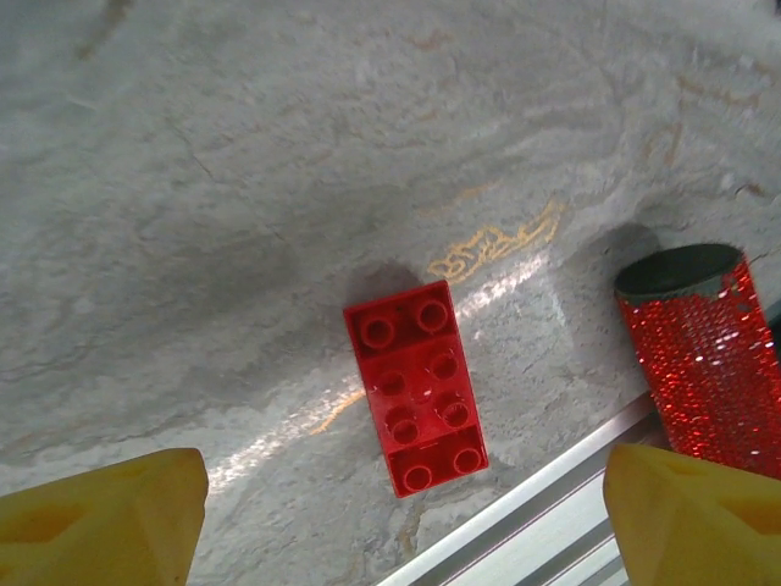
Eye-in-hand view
To center the metal rail at [537, 525] on the gripper's axis, what sideways and vertical motion is required in centimeters? Format: JSON Count left and down as positive. -> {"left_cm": -5.3, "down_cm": 9.0}
Estimate depth: the lone red brick at [415, 387]. Answer in centimeters. Format: JSON -> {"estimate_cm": 14.3}
Is the red glitter cylinder at [702, 366] positioned to the left or right of the gripper in this frame? Format: JSON -> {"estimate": "right"}
How far must you still advance to be level with the metal rail at [537, 525] in centimeters? Format: JSON -> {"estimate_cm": 6.1}
how far left-right is the lone red brick at [415, 387] relative to the hand
Answer in centimeters. Format: JSON Use signs: + is left. -> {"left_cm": -0.4}
